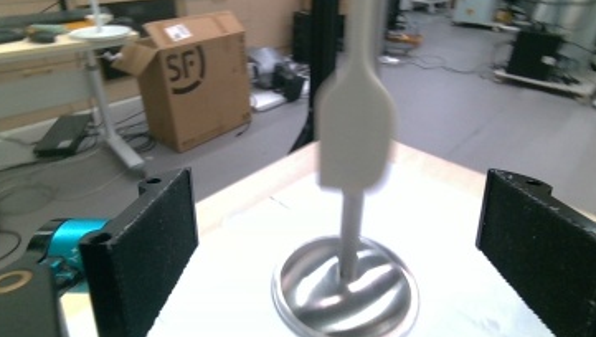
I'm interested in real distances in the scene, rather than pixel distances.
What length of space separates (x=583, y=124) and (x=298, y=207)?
2492 millimetres

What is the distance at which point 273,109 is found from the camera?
2.346 meters

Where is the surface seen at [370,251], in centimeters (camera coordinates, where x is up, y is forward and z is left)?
(-9.2, 39.6, -8.1)

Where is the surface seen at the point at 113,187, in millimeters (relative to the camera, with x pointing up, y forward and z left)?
(-85, 1590, 817)

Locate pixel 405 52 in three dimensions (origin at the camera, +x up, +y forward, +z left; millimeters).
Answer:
(1181, 3625, -1092)

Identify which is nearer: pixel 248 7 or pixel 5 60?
pixel 5 60

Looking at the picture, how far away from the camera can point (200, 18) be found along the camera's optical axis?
1.797 meters

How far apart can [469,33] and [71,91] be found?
442.8 cm

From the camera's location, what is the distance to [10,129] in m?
2.085

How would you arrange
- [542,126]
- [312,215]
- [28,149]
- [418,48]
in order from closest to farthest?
1. [312,215]
2. [28,149]
3. [542,126]
4. [418,48]

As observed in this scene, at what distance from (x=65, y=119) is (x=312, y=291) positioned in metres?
2.272

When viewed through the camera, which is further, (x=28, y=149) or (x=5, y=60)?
(x=28, y=149)

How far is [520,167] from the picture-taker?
1.765 m

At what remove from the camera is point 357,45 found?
0.203 metres

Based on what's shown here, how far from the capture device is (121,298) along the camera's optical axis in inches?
2.57

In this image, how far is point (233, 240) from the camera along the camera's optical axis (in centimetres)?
42.7

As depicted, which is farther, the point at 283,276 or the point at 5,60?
the point at 5,60

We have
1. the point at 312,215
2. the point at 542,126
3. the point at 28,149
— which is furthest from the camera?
the point at 542,126

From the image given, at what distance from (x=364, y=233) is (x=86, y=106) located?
94.22 inches

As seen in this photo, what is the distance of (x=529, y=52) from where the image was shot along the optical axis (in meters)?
2.615

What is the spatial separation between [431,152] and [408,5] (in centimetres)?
414.2

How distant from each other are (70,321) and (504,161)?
1962 millimetres

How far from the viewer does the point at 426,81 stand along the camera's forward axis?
285.5 cm
